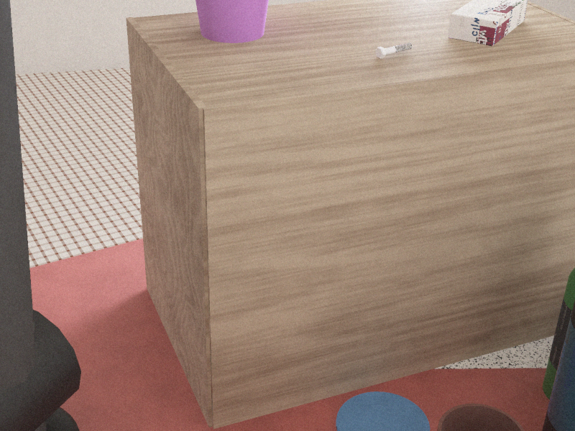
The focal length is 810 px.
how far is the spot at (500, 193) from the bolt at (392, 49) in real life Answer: Roughly 178mm in a straight line.
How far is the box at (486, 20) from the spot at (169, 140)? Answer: It comes to 318mm.
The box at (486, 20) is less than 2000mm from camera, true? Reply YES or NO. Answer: YES
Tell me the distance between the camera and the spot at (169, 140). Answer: Depth: 732mm.
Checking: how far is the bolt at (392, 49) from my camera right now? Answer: Close to 737mm.
